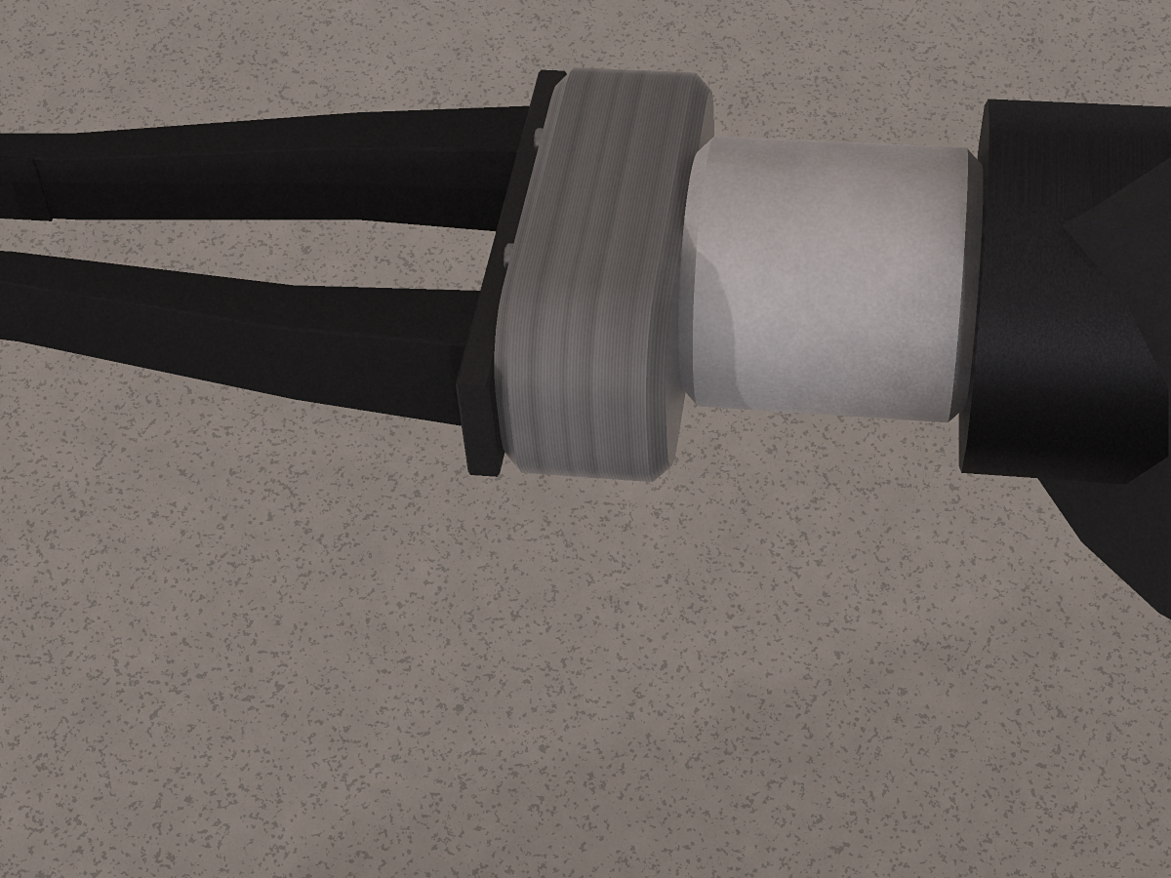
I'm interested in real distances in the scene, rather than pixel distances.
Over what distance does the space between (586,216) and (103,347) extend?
0.323 ft

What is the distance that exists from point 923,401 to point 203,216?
15.5cm

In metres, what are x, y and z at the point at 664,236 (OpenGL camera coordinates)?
(0.014, 0.036, -0.370)

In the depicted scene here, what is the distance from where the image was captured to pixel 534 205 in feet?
1.243

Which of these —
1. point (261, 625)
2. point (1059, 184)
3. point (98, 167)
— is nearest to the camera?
point (1059, 184)

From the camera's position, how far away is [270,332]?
37.9cm

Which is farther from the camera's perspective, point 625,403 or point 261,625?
point 261,625

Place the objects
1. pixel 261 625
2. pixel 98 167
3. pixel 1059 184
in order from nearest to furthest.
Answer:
pixel 1059 184
pixel 98 167
pixel 261 625

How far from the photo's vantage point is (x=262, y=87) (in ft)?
6.816

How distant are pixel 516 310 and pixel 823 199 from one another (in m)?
0.059

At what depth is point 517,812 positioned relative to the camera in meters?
1.631

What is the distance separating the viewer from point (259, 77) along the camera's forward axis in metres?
2.085

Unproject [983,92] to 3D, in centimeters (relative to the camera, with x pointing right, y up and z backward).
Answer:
(40.0, 34.9, -207.1)

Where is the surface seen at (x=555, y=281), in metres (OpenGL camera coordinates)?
(-0.005, 0.028, -0.364)

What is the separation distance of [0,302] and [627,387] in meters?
0.127

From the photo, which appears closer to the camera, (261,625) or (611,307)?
(611,307)

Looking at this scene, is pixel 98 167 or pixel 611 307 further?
pixel 98 167

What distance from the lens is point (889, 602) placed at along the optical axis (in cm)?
173.9

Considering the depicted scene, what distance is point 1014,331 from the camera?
355mm

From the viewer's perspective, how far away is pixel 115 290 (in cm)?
38.8

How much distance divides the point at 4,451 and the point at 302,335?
1523mm

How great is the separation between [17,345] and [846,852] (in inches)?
34.64

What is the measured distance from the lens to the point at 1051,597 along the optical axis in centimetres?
174.1
